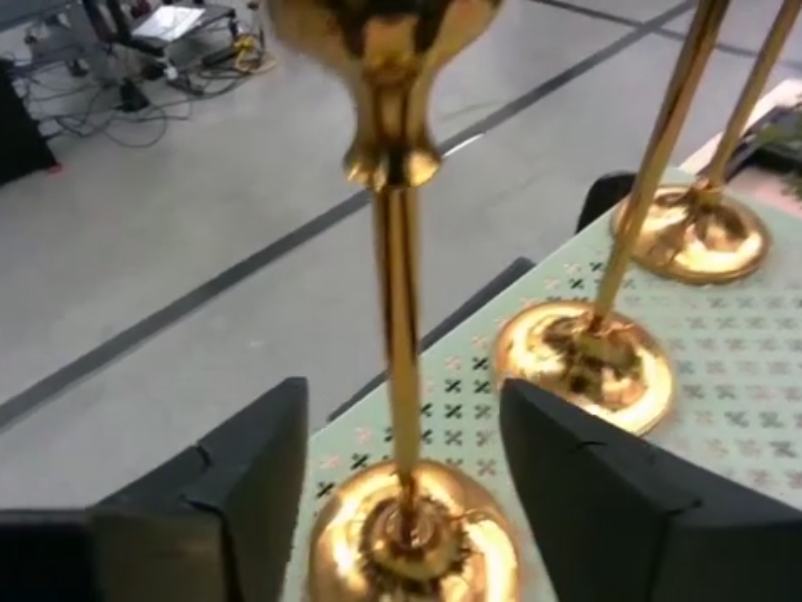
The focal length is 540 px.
Query: Straight-line distance, gripper fingertips to the pale mint-green stand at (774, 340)?
Result: Around 19.6 centimetres.
